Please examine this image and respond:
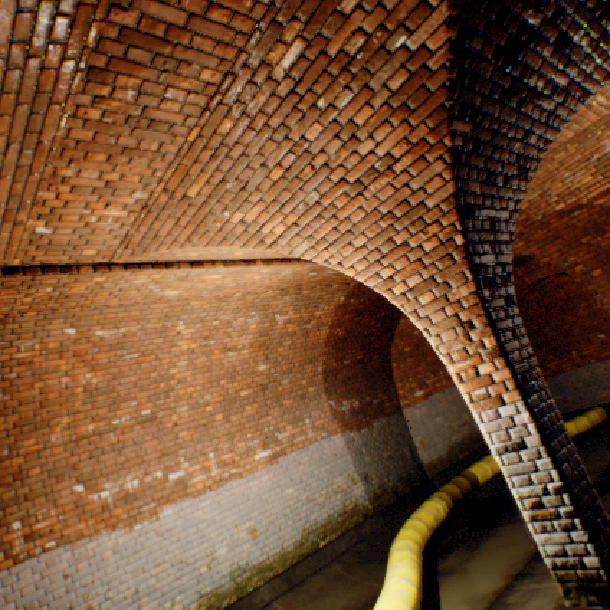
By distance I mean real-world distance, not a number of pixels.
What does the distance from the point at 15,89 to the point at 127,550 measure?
5646 millimetres

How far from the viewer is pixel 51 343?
5215mm

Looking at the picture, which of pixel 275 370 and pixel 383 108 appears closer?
pixel 383 108

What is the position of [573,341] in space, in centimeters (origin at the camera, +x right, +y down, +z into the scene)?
(721, 105, 1302)

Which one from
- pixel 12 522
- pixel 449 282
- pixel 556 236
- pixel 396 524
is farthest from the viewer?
pixel 396 524

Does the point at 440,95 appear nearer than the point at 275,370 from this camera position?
Yes

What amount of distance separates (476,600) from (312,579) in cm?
256

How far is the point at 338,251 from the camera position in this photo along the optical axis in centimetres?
421

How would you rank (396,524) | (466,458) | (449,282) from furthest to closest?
1. (466,458)
2. (396,524)
3. (449,282)

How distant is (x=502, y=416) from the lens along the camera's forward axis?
3805 millimetres

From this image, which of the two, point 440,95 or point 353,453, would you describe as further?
point 353,453

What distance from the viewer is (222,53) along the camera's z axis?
2801mm

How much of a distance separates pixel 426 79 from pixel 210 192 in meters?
1.81

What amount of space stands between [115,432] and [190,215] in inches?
146

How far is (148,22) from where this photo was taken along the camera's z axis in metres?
2.43

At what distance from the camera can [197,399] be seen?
7.14 m

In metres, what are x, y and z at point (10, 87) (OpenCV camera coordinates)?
(-1.50, -1.10, 2.31)

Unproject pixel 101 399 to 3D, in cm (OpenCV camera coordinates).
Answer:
(-278, 129, 600)

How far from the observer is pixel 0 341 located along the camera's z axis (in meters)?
4.78

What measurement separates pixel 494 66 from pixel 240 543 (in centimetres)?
674

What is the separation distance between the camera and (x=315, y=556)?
7.46 m

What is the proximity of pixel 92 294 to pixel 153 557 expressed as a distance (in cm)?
377

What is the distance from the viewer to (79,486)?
5.71 meters
